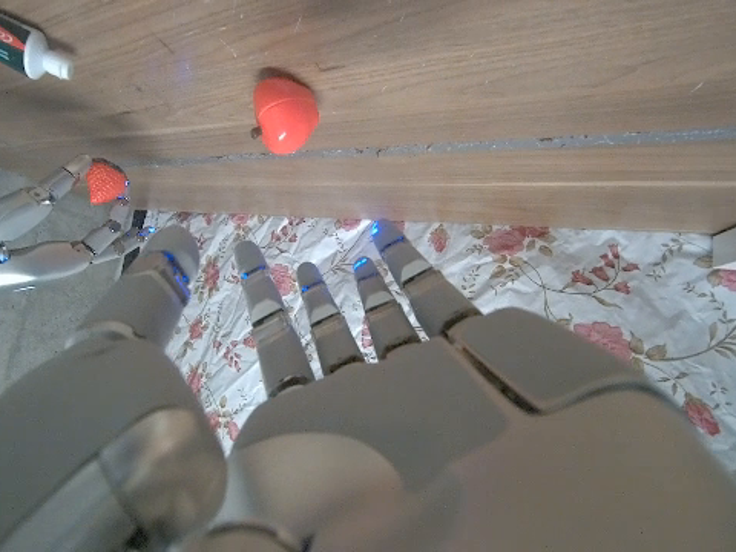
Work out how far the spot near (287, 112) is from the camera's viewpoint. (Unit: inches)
11.4

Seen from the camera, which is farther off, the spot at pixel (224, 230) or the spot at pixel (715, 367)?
spot at pixel (224, 230)

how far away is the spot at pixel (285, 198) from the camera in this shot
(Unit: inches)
25.2

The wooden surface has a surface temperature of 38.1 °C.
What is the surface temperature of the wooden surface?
The wooden surface is at 38.1 °C.

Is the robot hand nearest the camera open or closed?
Open, with fingers extended

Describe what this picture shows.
A grey robot hand with blue lights on its fingers reaches over a flowered white sheet beside a wooden surface holding a shiny red object and a tube with a white cap, while another robot hand on the left holds a small red strawberry-like item.

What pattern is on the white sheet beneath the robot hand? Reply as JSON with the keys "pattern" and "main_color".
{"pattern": "floral", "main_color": "pink"}

